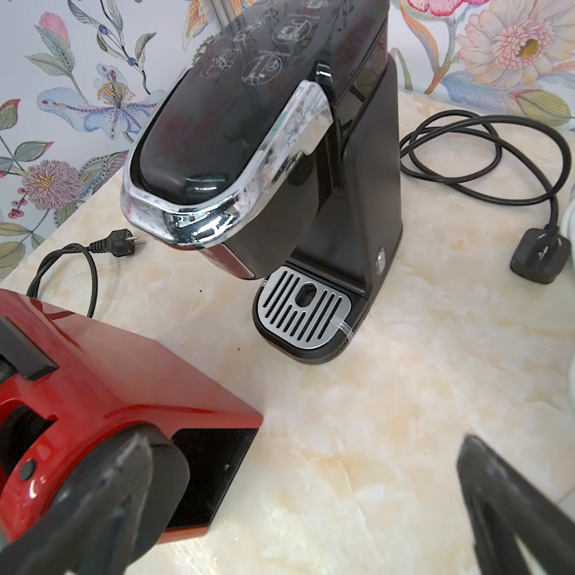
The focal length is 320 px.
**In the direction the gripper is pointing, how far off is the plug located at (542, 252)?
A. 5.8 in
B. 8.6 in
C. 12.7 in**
B

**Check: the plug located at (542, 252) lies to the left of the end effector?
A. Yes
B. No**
B

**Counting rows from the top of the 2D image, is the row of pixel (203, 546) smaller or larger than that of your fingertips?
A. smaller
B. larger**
B

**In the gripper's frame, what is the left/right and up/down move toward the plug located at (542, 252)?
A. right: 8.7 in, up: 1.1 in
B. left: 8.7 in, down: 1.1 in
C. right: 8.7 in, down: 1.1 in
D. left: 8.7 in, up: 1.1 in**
C

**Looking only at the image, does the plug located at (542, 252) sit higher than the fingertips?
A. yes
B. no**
A

